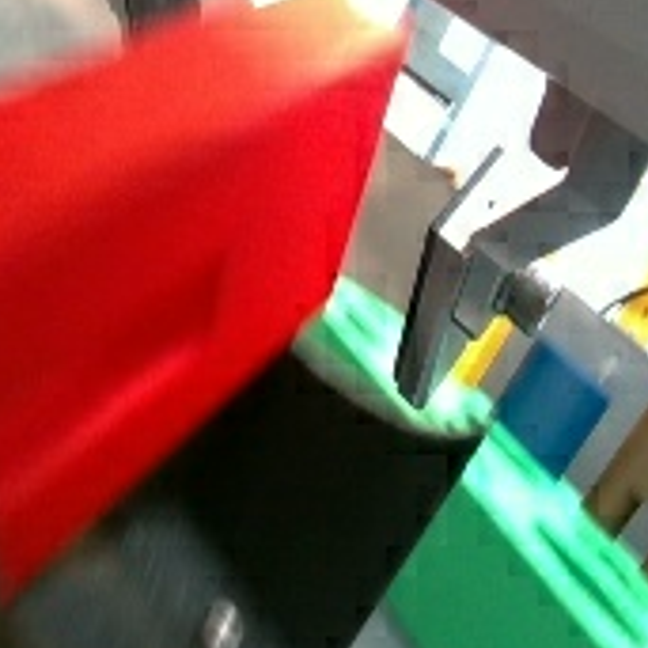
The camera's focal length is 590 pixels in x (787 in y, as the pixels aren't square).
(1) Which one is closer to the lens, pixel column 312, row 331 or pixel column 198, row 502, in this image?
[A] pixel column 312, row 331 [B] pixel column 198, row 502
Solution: B
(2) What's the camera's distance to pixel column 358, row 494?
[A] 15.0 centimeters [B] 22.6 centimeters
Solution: A
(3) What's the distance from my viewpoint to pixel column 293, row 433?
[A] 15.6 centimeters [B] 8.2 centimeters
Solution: A
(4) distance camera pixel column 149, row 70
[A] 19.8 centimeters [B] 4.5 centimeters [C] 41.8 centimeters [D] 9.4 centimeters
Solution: D
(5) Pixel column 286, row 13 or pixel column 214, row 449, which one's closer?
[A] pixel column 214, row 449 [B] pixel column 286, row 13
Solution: B
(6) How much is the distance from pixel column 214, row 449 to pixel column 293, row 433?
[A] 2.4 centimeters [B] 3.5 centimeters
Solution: A
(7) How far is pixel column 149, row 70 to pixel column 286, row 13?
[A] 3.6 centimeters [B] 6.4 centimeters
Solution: A
